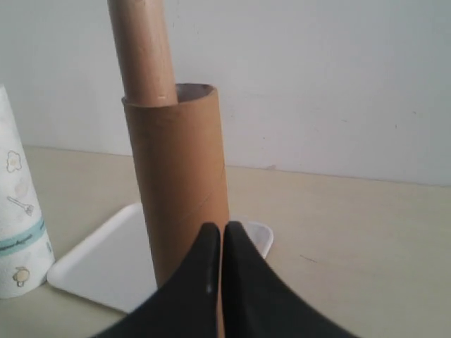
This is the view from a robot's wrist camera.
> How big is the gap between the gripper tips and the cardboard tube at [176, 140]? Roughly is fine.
Roughly 0.06 m
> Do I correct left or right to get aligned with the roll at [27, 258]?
Left
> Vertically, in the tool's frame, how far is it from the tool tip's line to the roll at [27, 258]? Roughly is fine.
Down: 0.20 m
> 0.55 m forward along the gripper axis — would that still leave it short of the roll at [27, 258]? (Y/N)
N
